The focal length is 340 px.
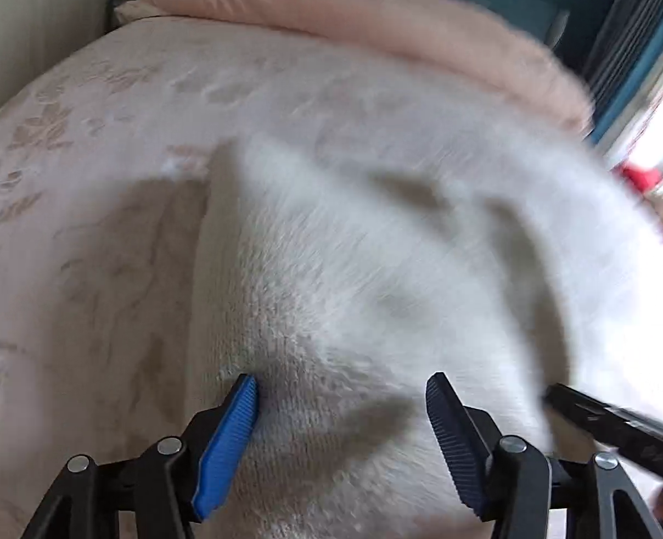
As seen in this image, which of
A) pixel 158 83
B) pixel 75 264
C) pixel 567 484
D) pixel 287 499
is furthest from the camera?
pixel 158 83

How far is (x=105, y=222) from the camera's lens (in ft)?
0.67

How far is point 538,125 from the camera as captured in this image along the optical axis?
0.85 meters

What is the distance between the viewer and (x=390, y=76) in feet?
1.95

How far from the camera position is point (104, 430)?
129 mm

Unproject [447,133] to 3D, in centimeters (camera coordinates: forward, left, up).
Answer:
(48.1, -18.0, 21.7)

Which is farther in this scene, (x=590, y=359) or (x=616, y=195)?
(x=616, y=195)

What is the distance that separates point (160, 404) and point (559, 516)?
0.912 feet

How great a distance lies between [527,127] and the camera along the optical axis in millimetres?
753

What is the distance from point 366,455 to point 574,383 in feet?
0.77

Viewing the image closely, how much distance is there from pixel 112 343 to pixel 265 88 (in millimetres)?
377

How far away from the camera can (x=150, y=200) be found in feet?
0.75

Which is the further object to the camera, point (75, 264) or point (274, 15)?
point (274, 15)

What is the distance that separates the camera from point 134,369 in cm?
15.5

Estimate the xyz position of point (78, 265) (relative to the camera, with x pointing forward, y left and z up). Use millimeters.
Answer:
(178, 168, 6)

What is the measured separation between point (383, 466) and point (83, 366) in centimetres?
16.3

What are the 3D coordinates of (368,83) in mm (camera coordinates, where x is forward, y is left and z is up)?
(526, -62, 328)

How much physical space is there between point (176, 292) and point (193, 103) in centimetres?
26.0

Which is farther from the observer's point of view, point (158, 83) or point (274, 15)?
point (274, 15)

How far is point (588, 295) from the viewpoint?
0.34 m

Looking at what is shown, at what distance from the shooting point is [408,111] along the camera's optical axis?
491 millimetres

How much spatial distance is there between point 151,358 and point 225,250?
0.07 metres

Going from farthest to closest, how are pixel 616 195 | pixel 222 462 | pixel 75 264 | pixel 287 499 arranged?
pixel 616 195
pixel 75 264
pixel 287 499
pixel 222 462
